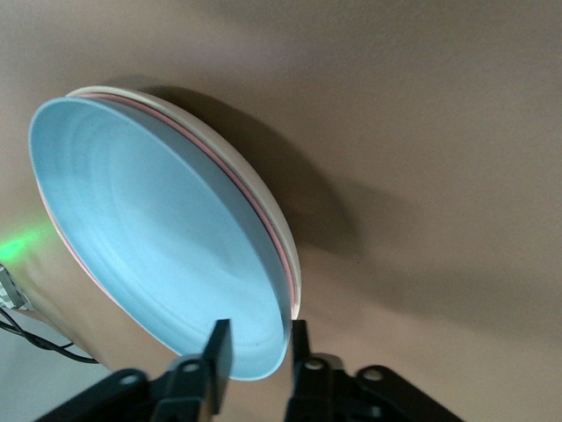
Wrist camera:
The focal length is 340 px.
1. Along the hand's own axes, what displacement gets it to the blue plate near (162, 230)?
2.8 in left / 1.5 in up / 2.8 in forward
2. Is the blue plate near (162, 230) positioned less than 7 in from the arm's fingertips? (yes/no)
Yes
